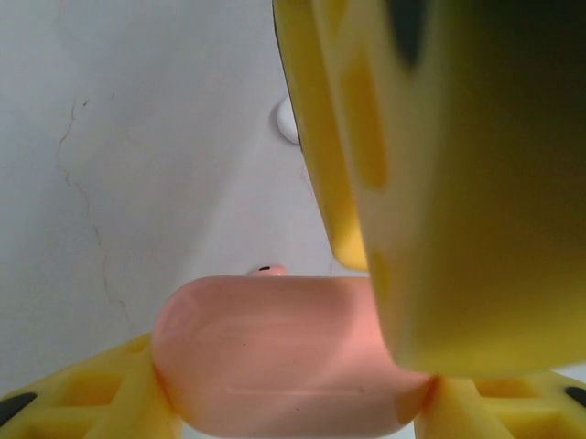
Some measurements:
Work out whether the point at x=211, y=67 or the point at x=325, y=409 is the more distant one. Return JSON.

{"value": "point at x=211, y=67"}

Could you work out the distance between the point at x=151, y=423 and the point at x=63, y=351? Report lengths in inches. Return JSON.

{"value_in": 8.8}

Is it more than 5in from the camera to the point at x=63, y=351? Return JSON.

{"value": true}

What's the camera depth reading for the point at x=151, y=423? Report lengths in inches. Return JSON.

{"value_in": 2.6}

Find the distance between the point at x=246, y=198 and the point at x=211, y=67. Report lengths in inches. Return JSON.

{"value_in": 5.8}

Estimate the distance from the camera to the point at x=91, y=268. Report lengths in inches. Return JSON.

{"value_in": 10.4}

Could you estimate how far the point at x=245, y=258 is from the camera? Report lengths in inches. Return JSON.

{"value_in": 10.5}

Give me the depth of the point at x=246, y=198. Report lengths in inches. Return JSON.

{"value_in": 11.2}

